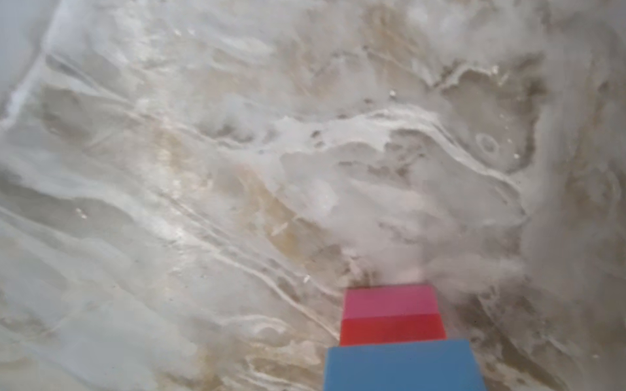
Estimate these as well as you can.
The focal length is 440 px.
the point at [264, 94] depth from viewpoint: 13.9 centimeters.
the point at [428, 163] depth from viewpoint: 14.0 centimeters.
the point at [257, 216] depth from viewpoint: 15.1 centimeters.
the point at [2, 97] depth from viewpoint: 14.7 centimeters.
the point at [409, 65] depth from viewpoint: 13.3 centimeters.
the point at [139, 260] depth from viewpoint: 15.9 centimeters.
